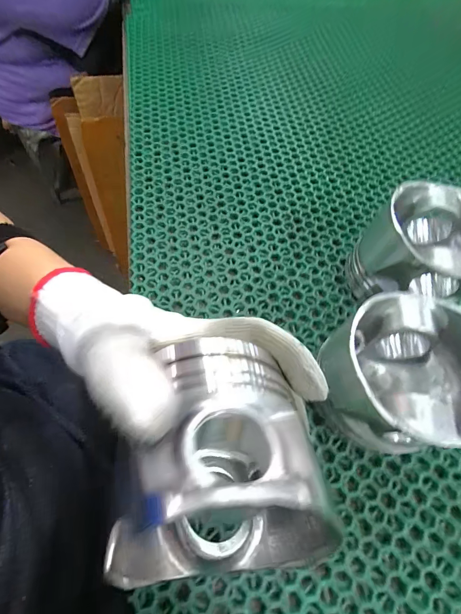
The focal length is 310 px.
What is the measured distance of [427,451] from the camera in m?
0.232

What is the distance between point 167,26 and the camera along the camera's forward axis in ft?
1.704

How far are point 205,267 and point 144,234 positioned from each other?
0.224ft

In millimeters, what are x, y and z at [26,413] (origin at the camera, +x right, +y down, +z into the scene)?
(-202, 104, 288)

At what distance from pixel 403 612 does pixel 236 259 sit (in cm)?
25.7

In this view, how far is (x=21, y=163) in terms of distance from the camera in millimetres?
1050

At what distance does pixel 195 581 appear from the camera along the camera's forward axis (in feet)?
0.601

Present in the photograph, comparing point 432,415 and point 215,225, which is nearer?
point 432,415

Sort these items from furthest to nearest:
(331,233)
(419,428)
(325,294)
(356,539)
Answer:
1. (331,233)
2. (325,294)
3. (356,539)
4. (419,428)

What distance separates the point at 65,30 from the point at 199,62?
0.817 feet

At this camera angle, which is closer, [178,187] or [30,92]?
[178,187]

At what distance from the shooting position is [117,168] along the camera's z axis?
0.758m

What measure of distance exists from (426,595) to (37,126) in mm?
1065

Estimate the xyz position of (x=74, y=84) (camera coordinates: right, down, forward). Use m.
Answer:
(-0.312, -0.443, 0.576)

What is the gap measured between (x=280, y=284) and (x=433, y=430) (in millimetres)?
152

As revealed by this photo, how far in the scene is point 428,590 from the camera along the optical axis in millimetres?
196

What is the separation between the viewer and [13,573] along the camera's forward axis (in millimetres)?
212

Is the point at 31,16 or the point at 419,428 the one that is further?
the point at 31,16

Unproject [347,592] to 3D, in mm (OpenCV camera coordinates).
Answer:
(66, 165, 191)

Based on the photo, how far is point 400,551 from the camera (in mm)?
204

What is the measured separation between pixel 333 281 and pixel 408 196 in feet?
0.279

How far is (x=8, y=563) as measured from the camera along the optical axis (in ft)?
0.691

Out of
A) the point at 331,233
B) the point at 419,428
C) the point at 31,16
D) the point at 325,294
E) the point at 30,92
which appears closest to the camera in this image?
the point at 419,428
